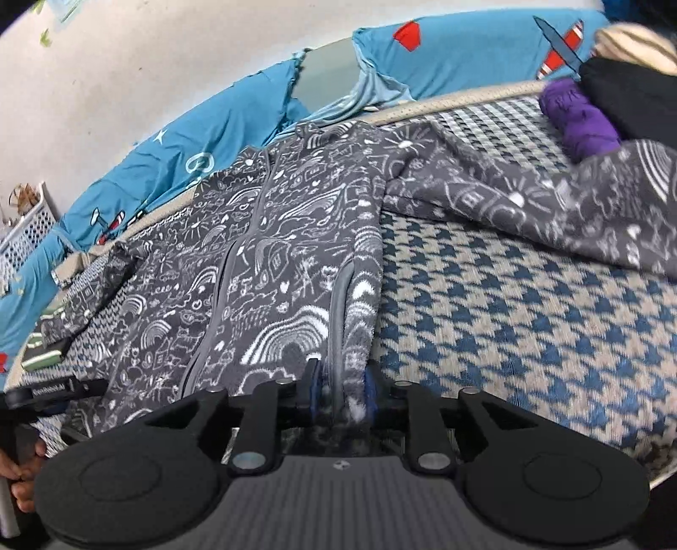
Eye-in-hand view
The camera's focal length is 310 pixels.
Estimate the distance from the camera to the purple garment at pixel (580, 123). 21.5 cm
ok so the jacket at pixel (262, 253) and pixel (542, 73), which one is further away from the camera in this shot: Pixel (542, 73)
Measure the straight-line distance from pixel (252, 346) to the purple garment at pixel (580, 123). 37.2 cm
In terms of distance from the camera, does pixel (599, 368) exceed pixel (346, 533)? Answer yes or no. Yes
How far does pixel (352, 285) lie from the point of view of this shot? 21.0 cm
